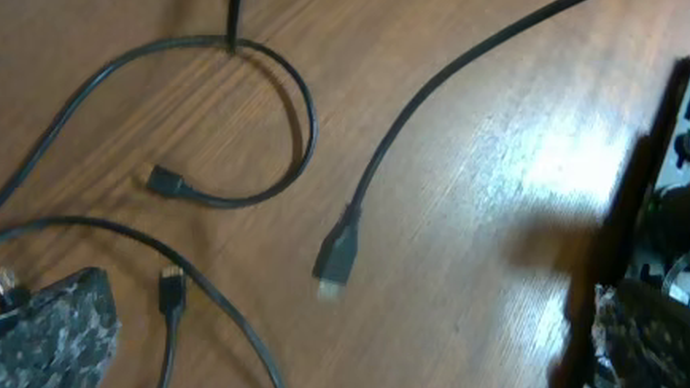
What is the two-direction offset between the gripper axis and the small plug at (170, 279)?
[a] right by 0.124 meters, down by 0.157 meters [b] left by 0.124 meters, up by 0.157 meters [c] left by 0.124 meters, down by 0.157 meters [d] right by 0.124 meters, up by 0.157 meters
c
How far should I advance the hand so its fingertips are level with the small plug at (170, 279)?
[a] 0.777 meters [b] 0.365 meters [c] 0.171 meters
c
